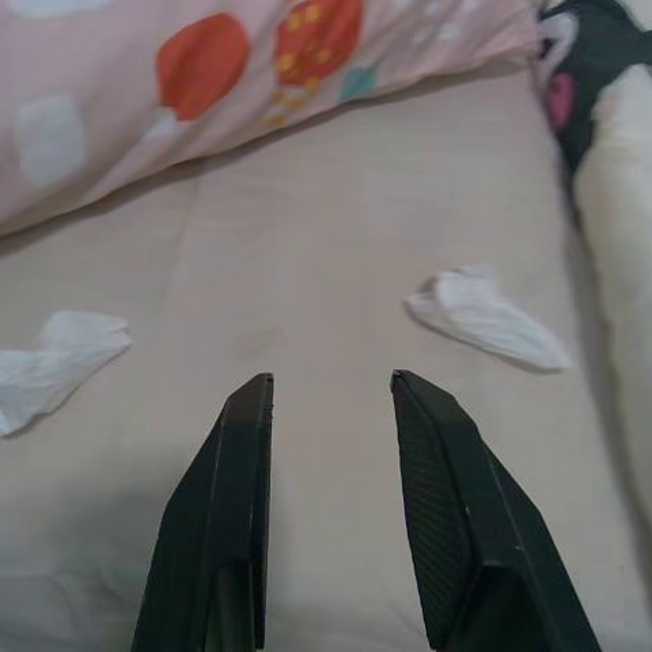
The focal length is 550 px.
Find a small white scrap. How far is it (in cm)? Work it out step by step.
Location: (461, 302)
Opposite edges: (427, 283), (558, 340)
Size in pixels = √((558 − 427)² + (340 − 283)²) = 143 px
Physical size ≈ 7.6 cm
Distance from the camera = focal length × physical size ÷ size in pixels = 550 × 7.6 ÷ 143 = 29.2 cm
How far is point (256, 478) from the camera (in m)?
0.08
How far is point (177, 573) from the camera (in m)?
0.07
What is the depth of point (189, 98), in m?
0.30
